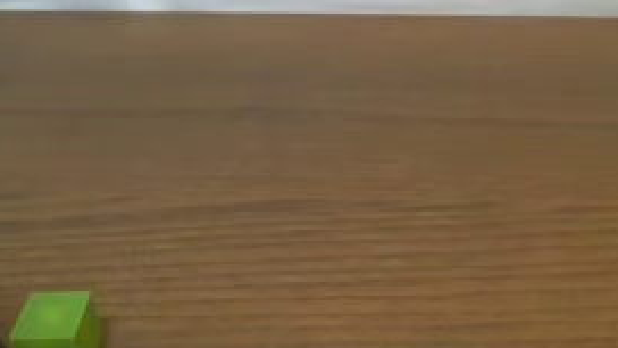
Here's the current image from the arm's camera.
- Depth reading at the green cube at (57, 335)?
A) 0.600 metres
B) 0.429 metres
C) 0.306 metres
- C) 0.306 metres
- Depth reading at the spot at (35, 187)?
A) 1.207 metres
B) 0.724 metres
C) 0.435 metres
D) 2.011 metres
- C) 0.435 metres
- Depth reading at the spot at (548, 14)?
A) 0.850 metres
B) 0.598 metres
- B) 0.598 metres
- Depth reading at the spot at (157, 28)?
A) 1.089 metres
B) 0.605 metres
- B) 0.605 metres
